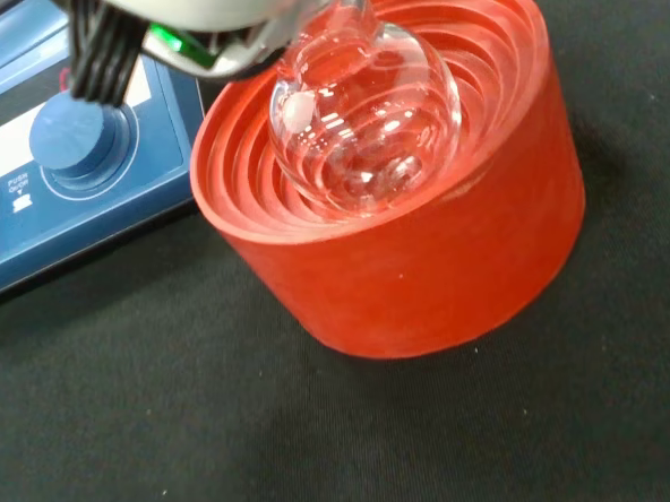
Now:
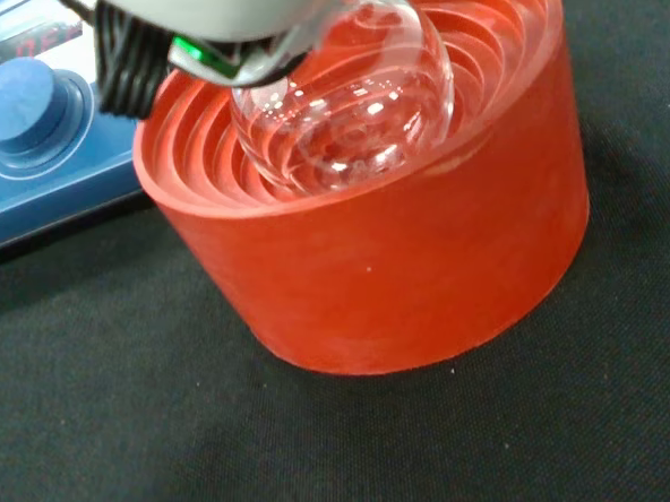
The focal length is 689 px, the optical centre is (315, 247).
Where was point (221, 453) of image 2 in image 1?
[287, 431]
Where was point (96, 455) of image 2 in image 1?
[182, 438]
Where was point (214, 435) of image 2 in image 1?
[279, 416]
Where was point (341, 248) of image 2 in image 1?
[377, 263]
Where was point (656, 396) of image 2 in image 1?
[646, 362]
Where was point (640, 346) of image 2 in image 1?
[632, 320]
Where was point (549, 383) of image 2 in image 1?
[557, 356]
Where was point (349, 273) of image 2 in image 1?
[384, 281]
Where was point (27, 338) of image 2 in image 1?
[104, 340]
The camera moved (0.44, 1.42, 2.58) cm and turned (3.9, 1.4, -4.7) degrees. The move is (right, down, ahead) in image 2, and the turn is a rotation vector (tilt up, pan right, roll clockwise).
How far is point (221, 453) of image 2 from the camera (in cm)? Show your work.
In image 1: (287, 431)
Lens distortion: small
Corrected for the turn = (287, 431) rotated by (-3.9, -1.4, 4.7) degrees = (252, 479)
Parallax in x = 252 - 221 = 31 px
Pixels from centre = 252 - 315 = -63 px
Depth = (focal length * move right - pixels from centre * move ahead) / parallax = (689 * 0.44 - (-63) * 2.58) / 31 = (303.16 - (-162.54)) / 31 = 465.7 / 31 = 15.0 cm
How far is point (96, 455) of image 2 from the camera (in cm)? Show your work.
In image 1: (182, 438)
Lens distortion: small
Corrected for the turn = (182, 438) rotated by (-3.9, -1.4, 4.7) degrees = (144, 478)
Parallax in x = 144 - 96 = 48 px
Pixels from centre = 144 - 315 = -171 px
Depth = (focal length * move right - pixels from centre * move ahead) / parallax = (689 * 0.44 - (-171) * 2.58) / 48 = (303.16 - (-441.18)) / 48 = 744.34 / 48 = 15.5 cm
